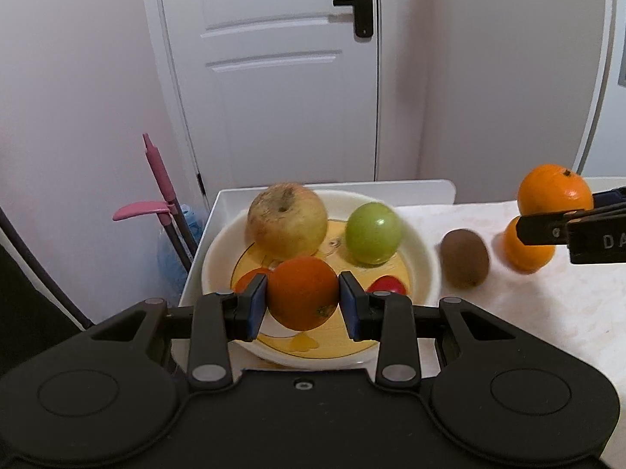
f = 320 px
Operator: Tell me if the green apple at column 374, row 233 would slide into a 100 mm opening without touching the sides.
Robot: yes
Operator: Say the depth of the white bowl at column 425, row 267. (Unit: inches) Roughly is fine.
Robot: The depth is 10 in.
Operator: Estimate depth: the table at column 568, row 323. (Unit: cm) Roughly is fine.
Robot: I'd estimate 22 cm.
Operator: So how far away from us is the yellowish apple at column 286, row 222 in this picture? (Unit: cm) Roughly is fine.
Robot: It's about 27 cm away.
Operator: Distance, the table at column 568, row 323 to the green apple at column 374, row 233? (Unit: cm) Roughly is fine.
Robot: Around 22 cm.
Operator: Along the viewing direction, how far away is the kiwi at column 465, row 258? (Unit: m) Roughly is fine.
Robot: Close to 0.26 m.
